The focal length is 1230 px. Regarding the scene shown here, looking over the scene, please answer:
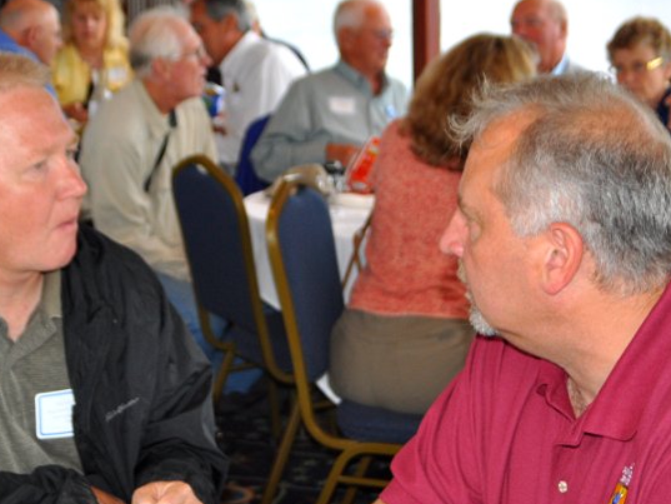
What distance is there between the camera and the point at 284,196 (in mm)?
3214

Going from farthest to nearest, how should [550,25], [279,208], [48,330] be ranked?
[550,25]
[279,208]
[48,330]

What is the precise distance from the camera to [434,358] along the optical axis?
10.6 feet

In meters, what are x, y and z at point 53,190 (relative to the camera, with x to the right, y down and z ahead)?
(-0.47, -0.10, 2.04)

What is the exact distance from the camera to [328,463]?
4242mm

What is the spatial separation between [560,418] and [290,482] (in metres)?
2.65

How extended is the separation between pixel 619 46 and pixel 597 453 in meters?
4.20

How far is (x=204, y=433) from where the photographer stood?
2.09 meters

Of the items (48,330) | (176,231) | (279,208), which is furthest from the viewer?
(176,231)

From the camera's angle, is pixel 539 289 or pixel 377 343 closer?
pixel 539 289

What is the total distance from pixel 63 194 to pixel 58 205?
2 centimetres

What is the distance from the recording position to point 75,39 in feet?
24.7

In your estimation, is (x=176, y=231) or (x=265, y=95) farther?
(x=265, y=95)

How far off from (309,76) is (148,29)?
98 cm

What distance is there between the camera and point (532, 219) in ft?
4.57

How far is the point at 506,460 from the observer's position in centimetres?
156

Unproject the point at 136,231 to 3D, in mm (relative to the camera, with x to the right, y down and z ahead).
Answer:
(-744, -75, 4609)

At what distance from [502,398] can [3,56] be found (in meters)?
1.03

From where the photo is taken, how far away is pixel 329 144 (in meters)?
5.49

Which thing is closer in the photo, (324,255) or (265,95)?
(324,255)

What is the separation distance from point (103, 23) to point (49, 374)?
5.76m

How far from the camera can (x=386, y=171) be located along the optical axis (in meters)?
3.37

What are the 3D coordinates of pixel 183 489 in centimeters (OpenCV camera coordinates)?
(-21, 33, 172)
